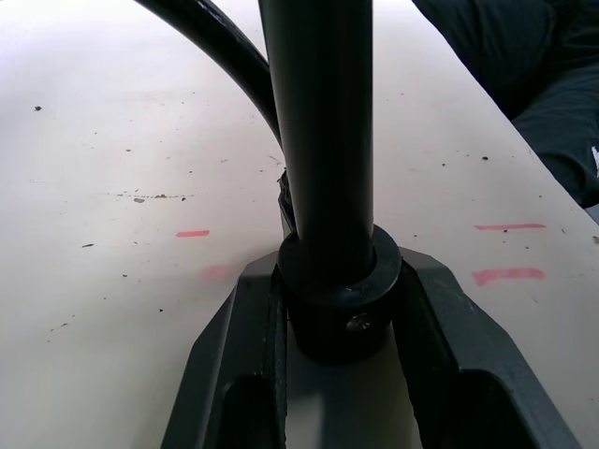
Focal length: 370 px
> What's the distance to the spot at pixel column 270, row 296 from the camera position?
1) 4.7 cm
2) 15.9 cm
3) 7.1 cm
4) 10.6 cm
3) 7.1 cm
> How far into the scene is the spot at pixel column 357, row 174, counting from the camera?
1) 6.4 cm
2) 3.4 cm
1) 6.4 cm
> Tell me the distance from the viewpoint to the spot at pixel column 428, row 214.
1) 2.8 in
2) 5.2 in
2) 5.2 in
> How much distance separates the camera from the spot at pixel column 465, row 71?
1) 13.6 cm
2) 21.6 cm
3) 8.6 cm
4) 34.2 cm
2) 21.6 cm
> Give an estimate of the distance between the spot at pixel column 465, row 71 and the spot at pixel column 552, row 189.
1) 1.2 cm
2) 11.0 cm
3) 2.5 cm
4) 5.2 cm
2) 11.0 cm
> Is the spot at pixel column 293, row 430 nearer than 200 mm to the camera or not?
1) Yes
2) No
1) Yes
